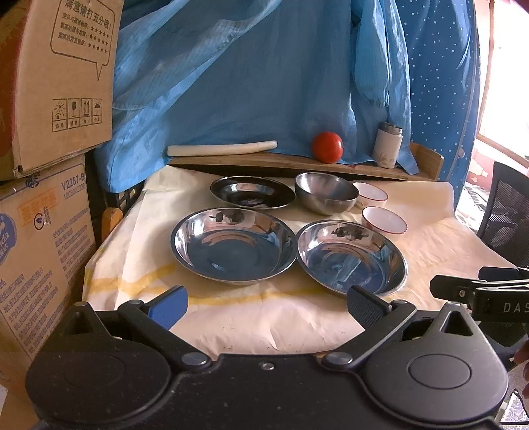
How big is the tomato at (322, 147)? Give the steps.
Physical span ≈ 6.9 cm
Opposite edges: (311, 147), (343, 147)
Span in the image = 343 − 311 = 32 px
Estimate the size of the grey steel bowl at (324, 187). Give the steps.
Physical span ≈ 12.3 cm
Opposite edges: (294, 190), (356, 198)
Span in the image = √((356 − 294)² + (198 − 190)²) = 63 px
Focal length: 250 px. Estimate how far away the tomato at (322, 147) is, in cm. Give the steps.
Distance = focal length × physical span ÷ span in the image = 250 × 6.9 ÷ 32 = 53.9 cm
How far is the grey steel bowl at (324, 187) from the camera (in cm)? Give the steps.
Distance = focal length × physical span ÷ span in the image = 250 × 12.3 ÷ 63 = 48.8 cm
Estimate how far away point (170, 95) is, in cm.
31.8
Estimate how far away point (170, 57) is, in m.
0.245
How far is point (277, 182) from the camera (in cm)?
51.1
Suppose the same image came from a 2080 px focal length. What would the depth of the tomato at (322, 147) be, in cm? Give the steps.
Distance = focal length × physical span ÷ span in the image = 2080 × 6.9 ÷ 32 = 448.5 cm
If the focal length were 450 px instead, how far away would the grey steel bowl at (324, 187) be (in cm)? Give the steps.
Distance = focal length × physical span ÷ span in the image = 450 × 12.3 ÷ 63 = 87.9 cm
